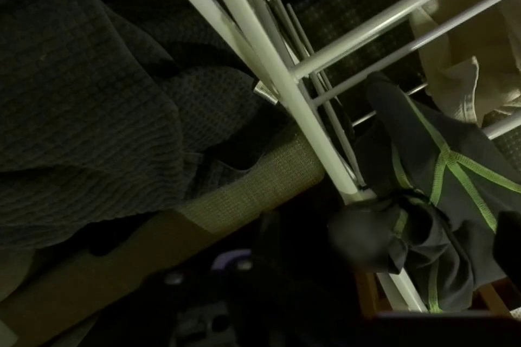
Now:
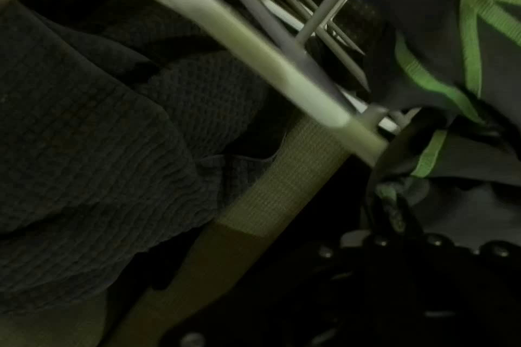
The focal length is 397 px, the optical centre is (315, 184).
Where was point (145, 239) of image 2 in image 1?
[116, 210]
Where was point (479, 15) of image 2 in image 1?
[447, 165]
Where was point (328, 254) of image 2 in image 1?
on the gripper
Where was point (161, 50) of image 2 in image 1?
[181, 52]
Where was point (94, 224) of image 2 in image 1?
[79, 185]
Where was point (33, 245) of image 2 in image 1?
[21, 190]
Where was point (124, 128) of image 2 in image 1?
[139, 115]
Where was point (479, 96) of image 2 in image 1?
[435, 205]
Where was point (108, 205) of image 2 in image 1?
[96, 172]
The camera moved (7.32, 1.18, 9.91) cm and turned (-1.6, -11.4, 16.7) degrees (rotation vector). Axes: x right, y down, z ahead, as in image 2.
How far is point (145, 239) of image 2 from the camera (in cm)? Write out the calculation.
Same point in image 1: (116, 210)
Lens distortion: small
Corrected for the turn = (116, 210) rotated by (1.6, 11.4, -16.7) degrees = (219, 239)
Parallax in x = 219 - 145 = 74 px
Pixels from centre = 219 - 315 = -96 px
Depth = (focal length × move right - pixels from centre × move ahead) / parallax = (397 × 7.32 - (-96) × 9.91) / 74 = (2906.04 - (-951.36)) / 74 = 3857.4 / 74 = 52.1 cm
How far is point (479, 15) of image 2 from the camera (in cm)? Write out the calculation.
Same point in image 1: (447, 165)
Lens distortion: small
Corrected for the turn = (447, 165) rotated by (1.6, 11.4, -16.7) degrees = (527, 99)
Parallax in y = 99 - 15 = 84 px
Pixels from centre = 99 - 184 = -85 px
Depth = (focal length × move down - pixels from centre × move ahead) / parallax = (397 × 1.18 - (-85) × 9.91) / 84 = (468.46 - (-842.35)) / 84 = 1310.81 / 84 = 15.6 cm
